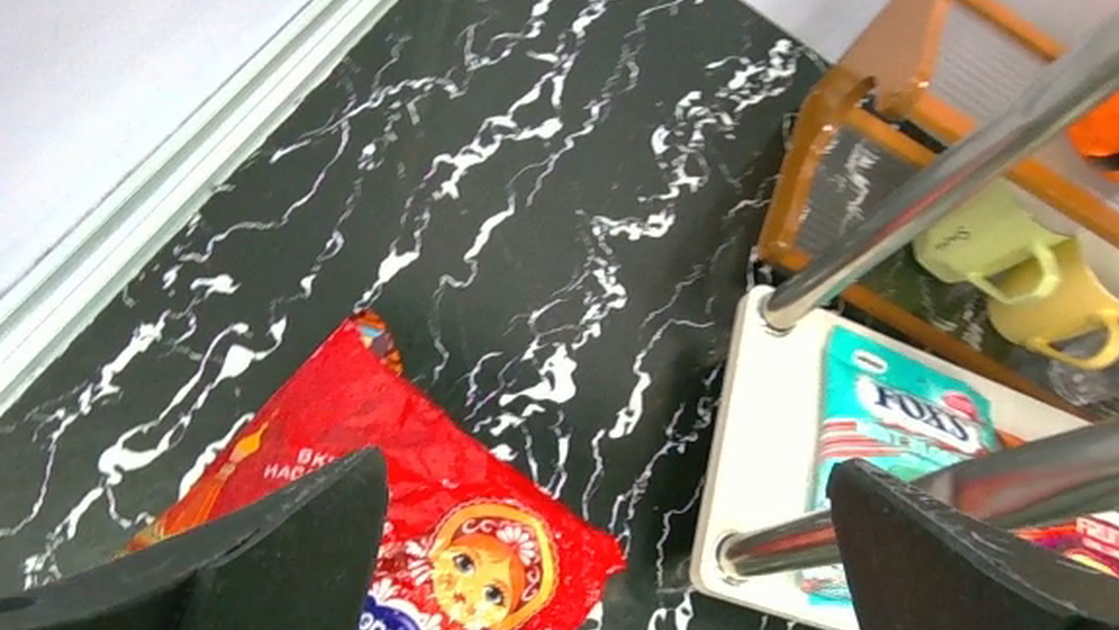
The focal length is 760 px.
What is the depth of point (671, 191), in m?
0.573
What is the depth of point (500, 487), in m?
0.409
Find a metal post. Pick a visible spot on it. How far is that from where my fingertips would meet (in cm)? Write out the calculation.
Where the fingertips would meet: pixel (614, 469), depth ≈ 14.9 cm
Metal post: pixel (1098, 67), depth ≈ 27.1 cm
Ahead = object depth − fingertip depth = 27.1 − 14.9 = 12.2 cm
Right of the fingertips ≈ 17.3 cm
Down from the fingertips ≈ -12.9 cm
Straight-line distance = √(ahead² + right² + down²) = √(12.2² + 17.3² + (-12.9)²) = 24.8 cm
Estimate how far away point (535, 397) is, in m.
0.482
